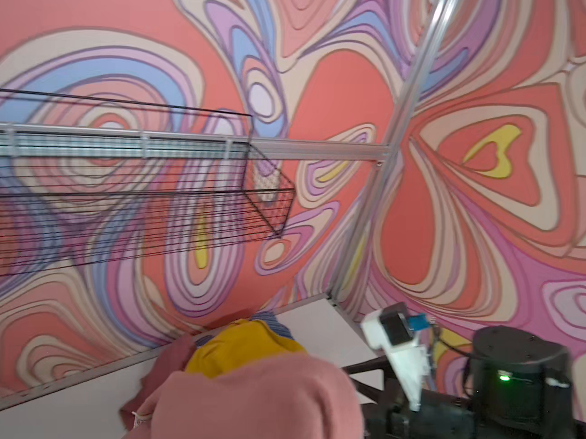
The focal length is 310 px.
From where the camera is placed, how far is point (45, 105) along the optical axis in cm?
39.5

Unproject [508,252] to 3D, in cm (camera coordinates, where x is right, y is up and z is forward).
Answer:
(42.0, -6.2, 61.6)

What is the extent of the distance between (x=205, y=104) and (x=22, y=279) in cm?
39.8

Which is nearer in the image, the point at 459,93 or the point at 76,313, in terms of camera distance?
the point at 76,313

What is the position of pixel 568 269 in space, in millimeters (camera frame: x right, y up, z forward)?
(473, -82, 546)

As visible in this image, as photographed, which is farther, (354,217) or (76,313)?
(354,217)

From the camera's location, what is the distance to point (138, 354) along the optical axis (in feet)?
2.15

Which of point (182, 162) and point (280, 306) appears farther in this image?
point (280, 306)

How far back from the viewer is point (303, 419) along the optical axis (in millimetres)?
79

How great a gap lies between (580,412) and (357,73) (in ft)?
2.36

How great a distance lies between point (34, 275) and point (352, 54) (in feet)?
2.26

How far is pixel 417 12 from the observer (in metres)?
0.68

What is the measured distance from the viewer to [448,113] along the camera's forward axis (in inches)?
27.16

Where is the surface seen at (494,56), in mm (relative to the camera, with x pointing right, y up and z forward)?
(381, 289, 616)

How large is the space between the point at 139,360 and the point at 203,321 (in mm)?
159

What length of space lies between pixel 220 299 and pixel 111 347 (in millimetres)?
250

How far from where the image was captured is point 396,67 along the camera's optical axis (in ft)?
2.35

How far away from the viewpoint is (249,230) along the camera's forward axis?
2.288 ft

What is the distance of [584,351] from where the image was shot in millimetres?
537

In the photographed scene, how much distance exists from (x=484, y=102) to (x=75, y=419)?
0.95 metres

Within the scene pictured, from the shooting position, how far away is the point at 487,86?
62.8 centimetres

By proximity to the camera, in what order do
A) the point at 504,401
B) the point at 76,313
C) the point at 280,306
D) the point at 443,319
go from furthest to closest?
the point at 280,306 → the point at 443,319 → the point at 76,313 → the point at 504,401

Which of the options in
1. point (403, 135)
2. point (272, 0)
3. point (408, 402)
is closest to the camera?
point (408, 402)
